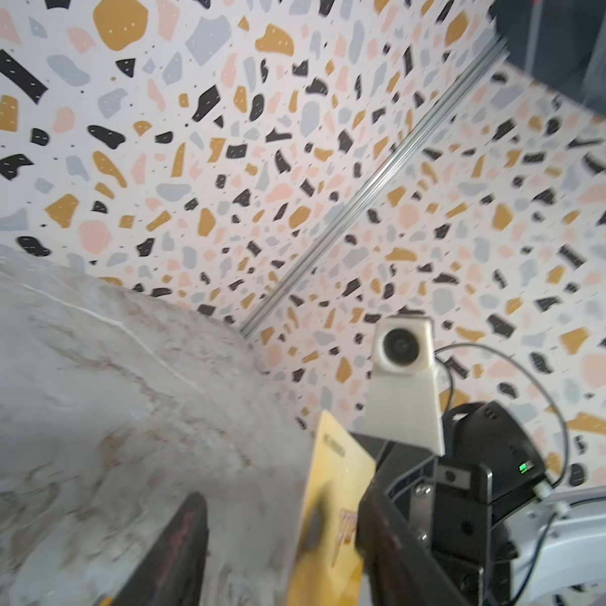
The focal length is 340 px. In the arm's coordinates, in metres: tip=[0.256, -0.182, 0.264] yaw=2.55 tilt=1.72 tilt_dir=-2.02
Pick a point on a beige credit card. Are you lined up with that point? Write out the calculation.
Beige credit card: pixel (326, 573)
Going straight down, the gripper lands: below the image
Offset right in the image: about 0.029 m
Offset up in the image: about 0.006 m
Image right, in the arm's axes = (cos(yaw), sin(yaw)) = (cos(2.55), sin(2.55)) = (-0.830, 0.558)
Image up, in the arm's axes = (-sin(yaw), cos(yaw)) = (-0.558, -0.830)
Move = offset right * image right + offset up * image up = 0.029 * (-0.830, 0.558) + 0.006 * (-0.558, -0.830) = (-0.027, 0.011) m
New position = tip + move = (0.256, -0.182) + (-0.027, 0.011) = (0.229, -0.171) m
Length of the move = sqrt((-0.027)^2 + 0.011^2) = 0.029 m
Lined up (within 0.02 m)? 0.029 >= 0.02, so no
